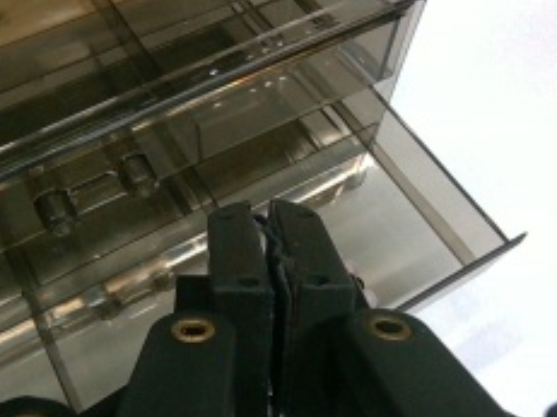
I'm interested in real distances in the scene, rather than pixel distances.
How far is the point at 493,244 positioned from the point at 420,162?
0.038 m

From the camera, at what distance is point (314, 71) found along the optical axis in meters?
0.169

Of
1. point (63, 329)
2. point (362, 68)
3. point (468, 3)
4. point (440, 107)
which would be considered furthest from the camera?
point (468, 3)

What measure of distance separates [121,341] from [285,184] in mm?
100

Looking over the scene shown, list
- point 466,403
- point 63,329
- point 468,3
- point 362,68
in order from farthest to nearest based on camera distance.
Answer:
point 468,3 → point 63,329 → point 362,68 → point 466,403

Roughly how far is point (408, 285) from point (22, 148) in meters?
0.167

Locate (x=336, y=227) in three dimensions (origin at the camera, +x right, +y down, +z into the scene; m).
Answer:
(0.026, 0.009, 0.245)

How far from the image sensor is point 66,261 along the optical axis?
0.208 metres

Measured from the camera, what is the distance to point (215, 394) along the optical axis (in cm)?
6.0

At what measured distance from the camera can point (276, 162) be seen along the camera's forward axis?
0.245m

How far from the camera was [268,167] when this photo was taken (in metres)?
0.243

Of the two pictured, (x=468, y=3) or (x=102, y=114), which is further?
(x=468, y=3)

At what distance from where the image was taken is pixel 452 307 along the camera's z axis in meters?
0.230

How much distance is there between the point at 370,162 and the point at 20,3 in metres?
0.174

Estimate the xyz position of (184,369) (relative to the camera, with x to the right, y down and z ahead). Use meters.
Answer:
(-0.012, 0.020, 0.064)

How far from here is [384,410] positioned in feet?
0.206

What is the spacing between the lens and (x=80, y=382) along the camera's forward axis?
0.198 m

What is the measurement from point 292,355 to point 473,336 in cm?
16.5

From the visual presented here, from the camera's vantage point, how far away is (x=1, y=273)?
0.686ft

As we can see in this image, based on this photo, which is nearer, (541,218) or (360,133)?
(360,133)

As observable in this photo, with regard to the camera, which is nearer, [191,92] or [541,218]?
[191,92]

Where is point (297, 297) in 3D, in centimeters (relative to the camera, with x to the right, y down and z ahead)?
(0.3, 1.4, 8.0)

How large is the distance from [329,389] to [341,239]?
162 millimetres
